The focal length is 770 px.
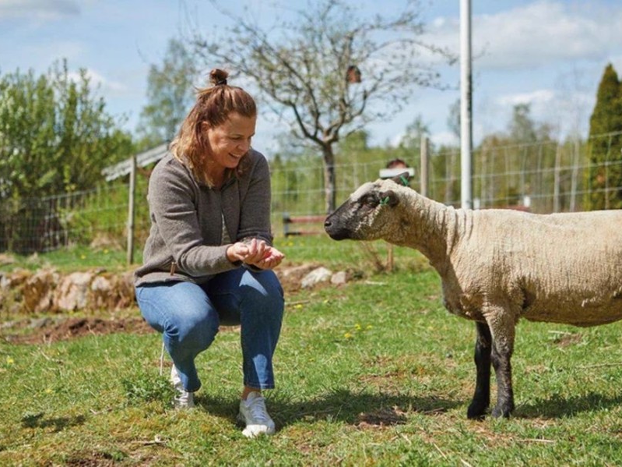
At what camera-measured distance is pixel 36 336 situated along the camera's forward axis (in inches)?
354

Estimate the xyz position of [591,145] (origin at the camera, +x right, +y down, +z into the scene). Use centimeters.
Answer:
(796, -250, 2200)

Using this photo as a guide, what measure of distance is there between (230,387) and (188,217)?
1.54 metres

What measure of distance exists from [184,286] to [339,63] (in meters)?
16.5

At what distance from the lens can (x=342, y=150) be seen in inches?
1383

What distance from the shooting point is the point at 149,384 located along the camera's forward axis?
4.84m

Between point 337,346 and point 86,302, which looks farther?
point 86,302

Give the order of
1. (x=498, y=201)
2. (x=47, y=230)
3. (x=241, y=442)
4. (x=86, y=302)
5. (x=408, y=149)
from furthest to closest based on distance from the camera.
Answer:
(x=408, y=149)
(x=498, y=201)
(x=47, y=230)
(x=86, y=302)
(x=241, y=442)

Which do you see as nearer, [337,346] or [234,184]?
[234,184]

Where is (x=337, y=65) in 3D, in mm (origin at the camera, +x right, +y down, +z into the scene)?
(694, -4391, 20314)

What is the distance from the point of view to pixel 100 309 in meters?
11.7

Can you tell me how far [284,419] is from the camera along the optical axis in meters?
4.66

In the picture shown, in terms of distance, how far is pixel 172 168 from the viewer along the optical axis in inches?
180

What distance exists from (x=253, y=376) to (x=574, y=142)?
113ft

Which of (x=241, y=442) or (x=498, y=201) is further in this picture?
(x=498, y=201)

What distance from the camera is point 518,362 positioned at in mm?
5870

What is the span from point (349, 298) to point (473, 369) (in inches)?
138

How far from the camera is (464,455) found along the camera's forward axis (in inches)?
152

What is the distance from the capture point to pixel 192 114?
4.57 m

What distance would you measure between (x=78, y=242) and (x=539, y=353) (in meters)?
15.3

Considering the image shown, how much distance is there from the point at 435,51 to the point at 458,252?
16.5 metres

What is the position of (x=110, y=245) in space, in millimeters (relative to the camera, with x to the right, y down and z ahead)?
(-4518, 281, 17478)

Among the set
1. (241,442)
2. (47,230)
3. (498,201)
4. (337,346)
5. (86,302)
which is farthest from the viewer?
(498,201)
